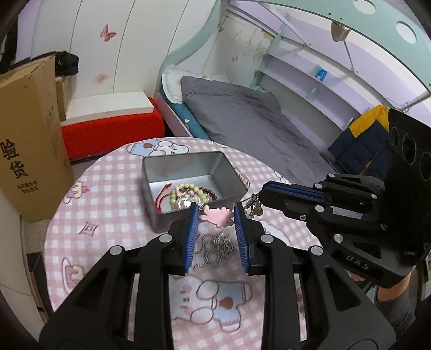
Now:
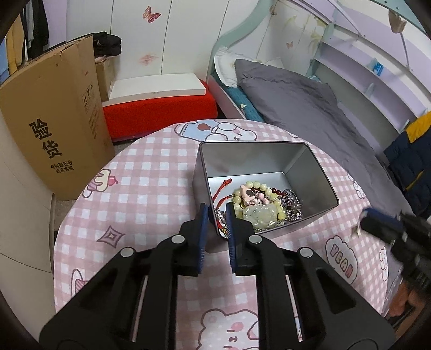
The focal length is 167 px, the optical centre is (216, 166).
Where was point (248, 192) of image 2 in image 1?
[180, 190]
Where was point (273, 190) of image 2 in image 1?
[201, 188]
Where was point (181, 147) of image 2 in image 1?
[132, 162]
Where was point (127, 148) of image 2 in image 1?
[93, 165]
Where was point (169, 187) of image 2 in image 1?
[125, 191]
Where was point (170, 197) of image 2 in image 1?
[127, 198]
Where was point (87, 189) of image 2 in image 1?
[66, 197]
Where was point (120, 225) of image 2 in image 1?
[94, 220]
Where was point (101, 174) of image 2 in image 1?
[76, 185]
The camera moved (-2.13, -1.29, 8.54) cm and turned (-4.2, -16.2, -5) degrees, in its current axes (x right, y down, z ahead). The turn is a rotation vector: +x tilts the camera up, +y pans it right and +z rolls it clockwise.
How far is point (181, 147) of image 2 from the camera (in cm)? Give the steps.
In image 1: (132, 162)
Lens distortion: too large to triangulate
Depth ≈ 23.5 cm
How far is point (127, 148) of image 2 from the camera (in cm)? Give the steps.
In image 1: (93, 165)
Lens distortion: too large to triangulate
Depth ≈ 21.4 cm
